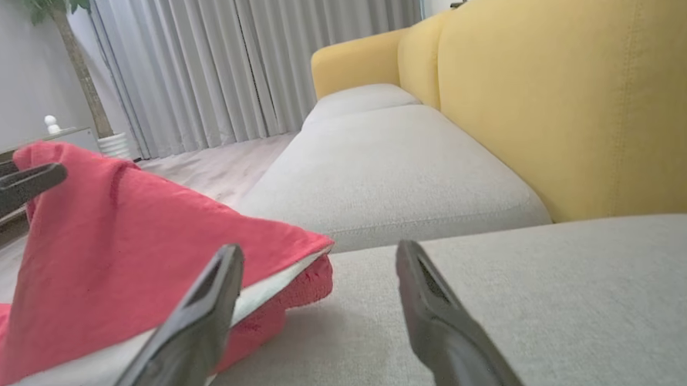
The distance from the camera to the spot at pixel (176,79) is 350 cm.
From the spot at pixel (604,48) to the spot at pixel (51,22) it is 365 cm.
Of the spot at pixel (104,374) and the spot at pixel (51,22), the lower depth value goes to the spot at pixel (104,374).
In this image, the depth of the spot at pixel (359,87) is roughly 256 cm.
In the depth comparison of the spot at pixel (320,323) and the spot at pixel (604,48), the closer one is the spot at pixel (320,323).
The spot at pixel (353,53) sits 265 cm from the camera.
